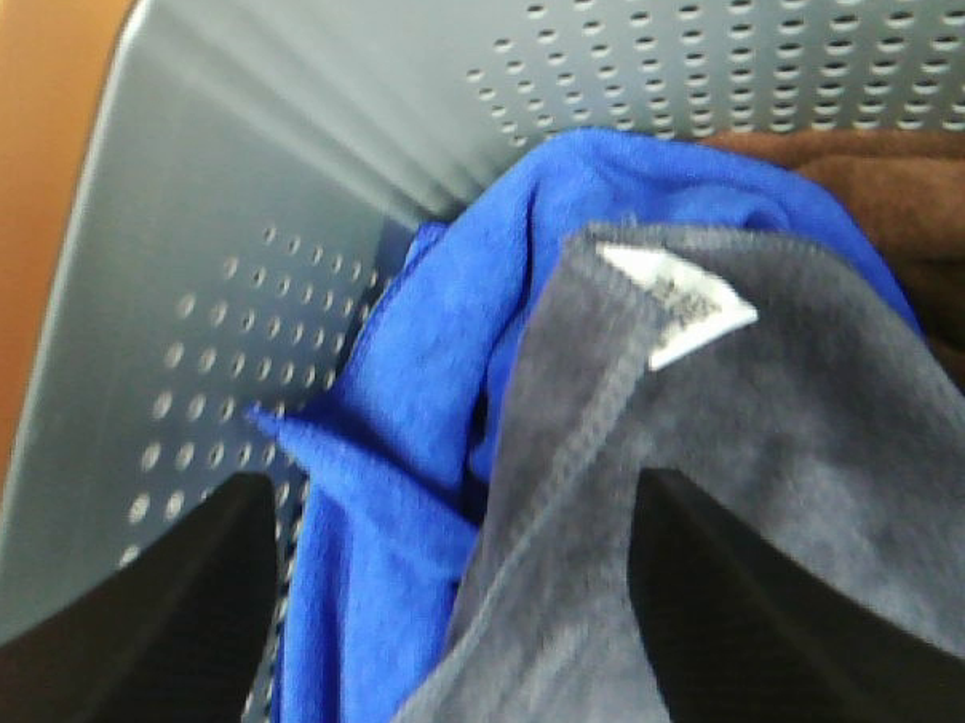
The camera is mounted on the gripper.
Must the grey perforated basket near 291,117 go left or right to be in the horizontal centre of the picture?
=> Right.
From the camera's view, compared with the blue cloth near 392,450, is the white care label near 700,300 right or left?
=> Right.
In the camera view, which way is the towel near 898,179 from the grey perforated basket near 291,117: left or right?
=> Right.
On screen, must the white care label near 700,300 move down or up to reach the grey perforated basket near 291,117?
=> Up.
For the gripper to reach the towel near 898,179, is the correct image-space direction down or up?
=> Up.
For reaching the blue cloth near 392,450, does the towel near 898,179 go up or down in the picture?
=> Down.
